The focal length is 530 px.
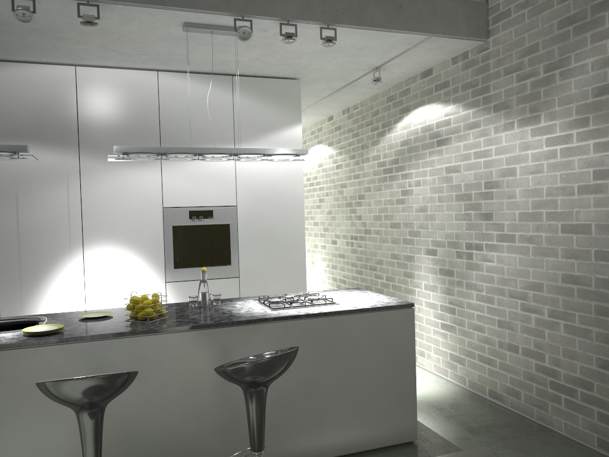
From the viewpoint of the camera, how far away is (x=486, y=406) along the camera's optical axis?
4331 mm

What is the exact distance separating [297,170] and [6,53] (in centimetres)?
271

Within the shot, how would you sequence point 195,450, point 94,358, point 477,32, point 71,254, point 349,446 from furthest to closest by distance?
point 71,254
point 477,32
point 349,446
point 195,450
point 94,358

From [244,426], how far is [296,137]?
3.01 meters

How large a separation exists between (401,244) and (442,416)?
2.07m

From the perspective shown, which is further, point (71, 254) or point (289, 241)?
point (289, 241)

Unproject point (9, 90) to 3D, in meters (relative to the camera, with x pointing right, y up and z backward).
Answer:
(-2.50, 1.17, -4.47)

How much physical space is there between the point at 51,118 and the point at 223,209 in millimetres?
1694

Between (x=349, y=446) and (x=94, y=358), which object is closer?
(x=94, y=358)

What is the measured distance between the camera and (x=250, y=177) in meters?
5.19

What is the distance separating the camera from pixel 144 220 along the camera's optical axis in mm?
4854

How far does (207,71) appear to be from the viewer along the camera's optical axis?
4995mm

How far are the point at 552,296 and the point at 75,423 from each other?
322cm

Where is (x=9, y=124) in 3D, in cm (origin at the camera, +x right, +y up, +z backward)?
(-250, 88, -447)

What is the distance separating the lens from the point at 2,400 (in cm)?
280

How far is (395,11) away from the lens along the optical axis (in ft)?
13.2

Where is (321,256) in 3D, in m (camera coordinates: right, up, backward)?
(0.26, -0.43, -7.98)

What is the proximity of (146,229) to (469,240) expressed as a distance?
2924mm

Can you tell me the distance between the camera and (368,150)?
6396mm

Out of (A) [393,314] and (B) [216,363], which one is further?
(A) [393,314]

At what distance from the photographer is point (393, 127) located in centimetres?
581

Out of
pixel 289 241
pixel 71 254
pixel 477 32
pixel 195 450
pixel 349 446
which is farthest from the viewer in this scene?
pixel 289 241

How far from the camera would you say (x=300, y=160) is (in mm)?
4083
